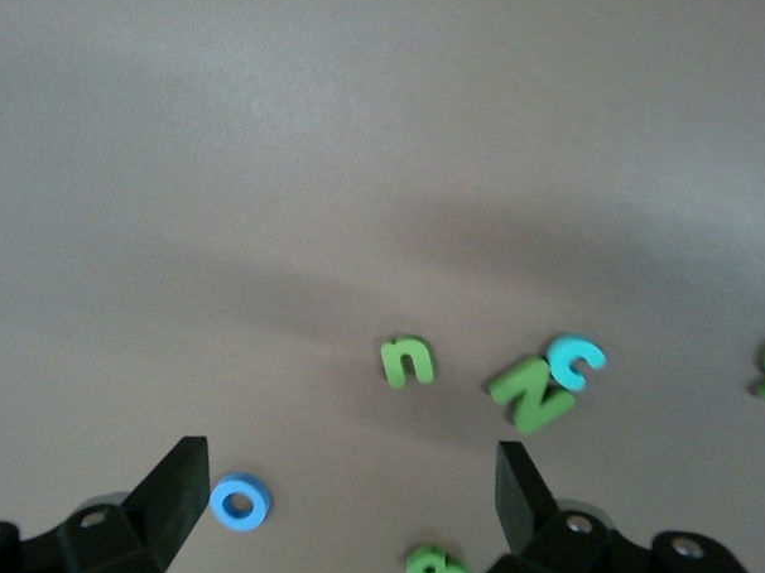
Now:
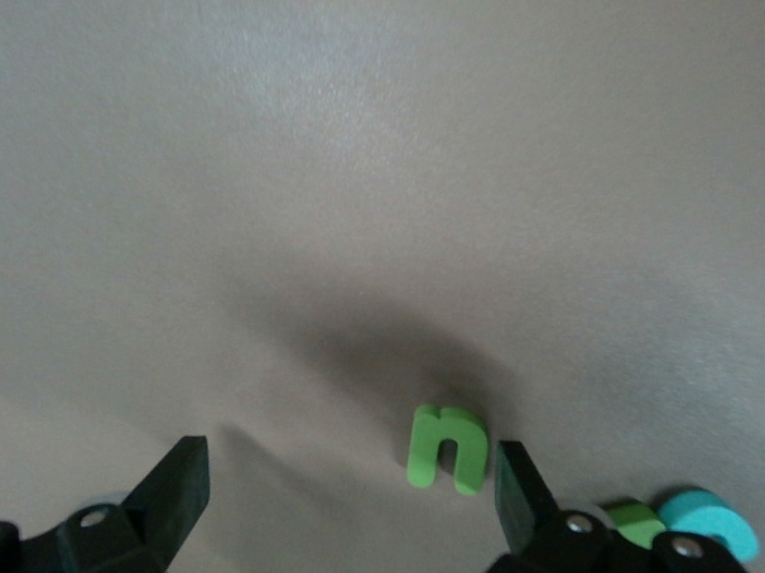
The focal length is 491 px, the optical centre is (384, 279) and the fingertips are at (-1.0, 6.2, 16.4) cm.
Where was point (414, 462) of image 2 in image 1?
[390, 373]
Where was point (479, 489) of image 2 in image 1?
[433, 380]
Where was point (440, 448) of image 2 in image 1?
[402, 361]
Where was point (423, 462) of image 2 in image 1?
[395, 372]
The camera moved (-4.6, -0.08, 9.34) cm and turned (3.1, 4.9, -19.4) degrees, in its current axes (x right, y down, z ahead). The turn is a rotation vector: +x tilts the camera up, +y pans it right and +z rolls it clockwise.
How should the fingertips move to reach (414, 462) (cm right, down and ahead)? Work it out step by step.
In image 1: (390, 373)
Lens distortion: small
Corrected for the turn = (390, 373) rotated by (-3.1, -4.9, 19.4) degrees = (312, 390)
Shift in x = 312 - 414 = -102 px
Pixels from centre = 312 - 384 = -72 px
Depth = (focal length * move right - pixels from centre * move ahead) / shift = (491 * (-4.6) - (-72) * 9.34) / (-102) = (-2258.6 - (-672.48)) / (-102) = -1586.12 / (-102) = 15.6 cm
Right of the camera = (x - centre x) * depth / focal length = (414 - 384) * 15.6 / 491 = 1.0 cm
Down from the camera = (y - centre y) * depth / focal length = (462 - 279) * 15.6 / 491 = 5.8 cm
From the fingertips = (right, down, depth) - fingertips = (1.0, 5.8, 15.6) - (-1.0, 6.2, 16.4) = (2.0, -0.4, -0.8) cm
Between the fingers? maybe
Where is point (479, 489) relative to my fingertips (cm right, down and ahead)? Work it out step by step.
In image 1: (433, 380)
Lens distortion: small
Corrected for the turn = (433, 380) rotated by (-3.1, -4.9, 19.4) degrees = (351, 411)
Shift in x = 351 - 479 = -128 px
Pixels from centre = 351 - 384 = -33 px
Depth = (focal length * move right - pixels from centre * move ahead) / shift = (491 * (-4.6) - (-33) * 9.34) / (-128) = (-2258.6 - (-308.22)) / (-128) = -1950.38 / (-128) = 15.2 cm
Right of the camera = (x - centre x) * depth / focal length = (479 - 384) * 15.2 / 491 = 2.9 cm
Down from the camera = (y - centre y) * depth / focal length = (489 - 279) * 15.2 / 491 = 6.5 cm
From the fingertips = (right, down, depth) - fingertips = (2.9, 6.5, 15.2) - (-1.0, 6.2, 16.4) = (3.9, 0.3, -1.2) cm
Between the fingers? maybe
